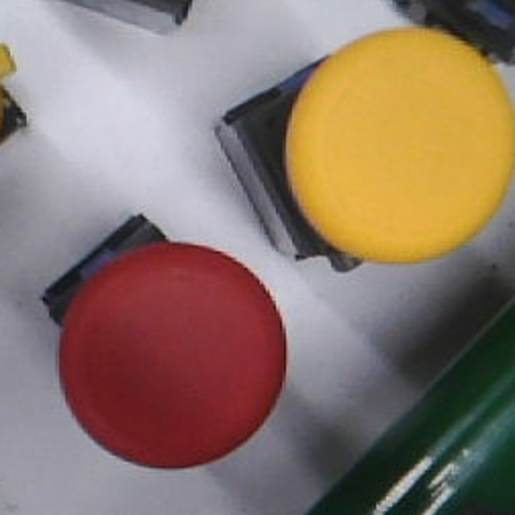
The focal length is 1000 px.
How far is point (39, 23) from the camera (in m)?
0.23
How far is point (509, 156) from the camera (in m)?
0.17
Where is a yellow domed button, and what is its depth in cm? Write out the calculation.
Position in the image: (401, 137)
Endpoints: (401, 29), (401, 260)
Apparent size = 260 - 29 = 231 px
True size ≈ 3.7 cm
Distance = focal length × true size / apparent size = 1000 × 3.7 / 231 = 16.0 cm
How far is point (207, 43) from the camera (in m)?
0.23
